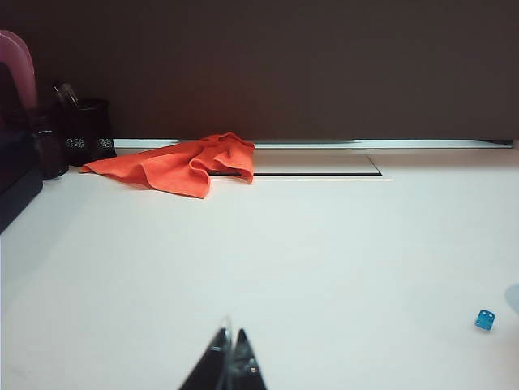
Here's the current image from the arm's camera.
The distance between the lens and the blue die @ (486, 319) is 31.4 cm.
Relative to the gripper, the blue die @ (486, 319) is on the right.
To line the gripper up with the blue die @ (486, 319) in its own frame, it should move 19.4 cm to the right and 16.5 cm down.
